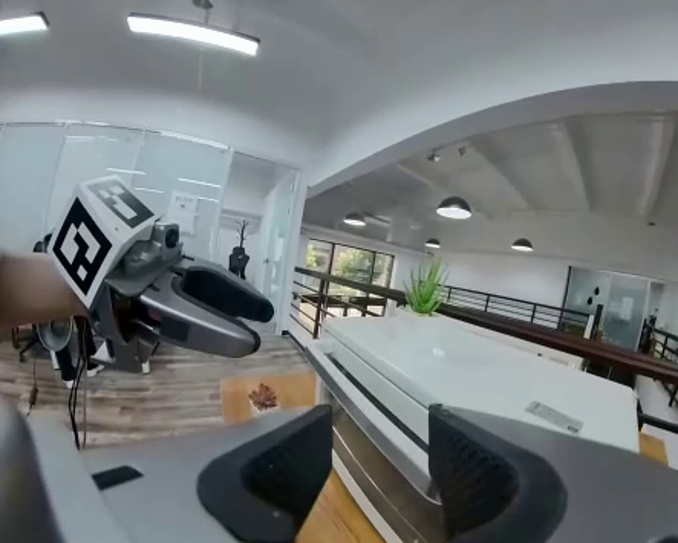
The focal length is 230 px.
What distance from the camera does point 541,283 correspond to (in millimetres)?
4182

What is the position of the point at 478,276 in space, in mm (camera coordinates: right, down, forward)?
(3670, 68, 5436)

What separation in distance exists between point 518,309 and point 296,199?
5.466 meters

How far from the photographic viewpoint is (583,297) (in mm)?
3476

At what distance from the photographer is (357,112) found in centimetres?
227.2

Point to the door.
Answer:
[389,464]

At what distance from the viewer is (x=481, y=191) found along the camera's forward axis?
411.0cm

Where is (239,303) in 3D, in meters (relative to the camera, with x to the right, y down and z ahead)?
(-0.106, 0.032, 0.241)

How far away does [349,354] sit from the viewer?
30.1 centimetres

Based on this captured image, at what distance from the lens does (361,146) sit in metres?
2.106

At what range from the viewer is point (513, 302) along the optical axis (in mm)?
4669

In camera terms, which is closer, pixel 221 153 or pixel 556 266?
pixel 221 153

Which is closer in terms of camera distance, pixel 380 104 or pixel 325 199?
pixel 380 104

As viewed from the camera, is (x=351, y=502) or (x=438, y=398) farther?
(x=351, y=502)

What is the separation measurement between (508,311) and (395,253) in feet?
10.808

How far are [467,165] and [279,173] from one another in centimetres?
304.8

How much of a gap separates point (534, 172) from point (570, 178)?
2.162 feet

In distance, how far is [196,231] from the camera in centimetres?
264.6
